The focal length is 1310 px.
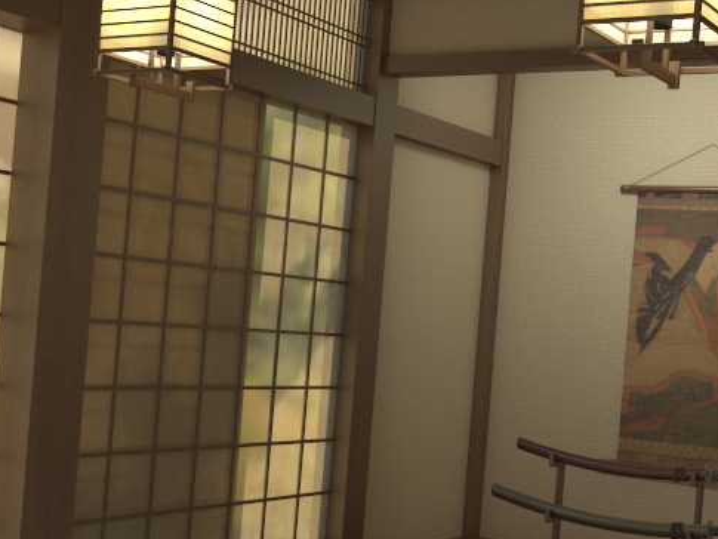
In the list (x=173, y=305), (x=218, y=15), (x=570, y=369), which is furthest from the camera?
(x=570, y=369)

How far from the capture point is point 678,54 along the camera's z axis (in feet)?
18.1

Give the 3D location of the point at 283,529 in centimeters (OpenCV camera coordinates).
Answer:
(-34, 118, 594)

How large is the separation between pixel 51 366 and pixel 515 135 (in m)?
3.66

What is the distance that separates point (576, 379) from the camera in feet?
23.4

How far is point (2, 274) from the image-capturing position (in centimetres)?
462

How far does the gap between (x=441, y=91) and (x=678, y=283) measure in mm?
1593

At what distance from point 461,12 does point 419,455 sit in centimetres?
232

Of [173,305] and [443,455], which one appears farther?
[443,455]

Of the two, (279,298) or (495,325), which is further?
(495,325)

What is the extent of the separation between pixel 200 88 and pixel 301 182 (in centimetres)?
287

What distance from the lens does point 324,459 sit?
6.19 meters

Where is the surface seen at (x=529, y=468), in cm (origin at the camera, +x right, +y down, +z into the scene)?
(94, 110, 725)

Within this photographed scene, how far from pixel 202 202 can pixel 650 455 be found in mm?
2921

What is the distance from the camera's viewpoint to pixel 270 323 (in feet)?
19.0

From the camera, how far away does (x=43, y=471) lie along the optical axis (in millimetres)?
4550

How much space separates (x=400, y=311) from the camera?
668 centimetres

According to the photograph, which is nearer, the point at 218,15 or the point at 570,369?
the point at 218,15

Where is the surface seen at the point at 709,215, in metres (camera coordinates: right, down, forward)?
(1.81, -0.28, 6.79)

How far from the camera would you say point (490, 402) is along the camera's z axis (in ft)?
24.3

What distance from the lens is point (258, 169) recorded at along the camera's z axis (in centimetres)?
566

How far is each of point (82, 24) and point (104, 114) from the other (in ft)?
1.07

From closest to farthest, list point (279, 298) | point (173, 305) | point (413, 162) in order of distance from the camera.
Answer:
point (173, 305)
point (279, 298)
point (413, 162)
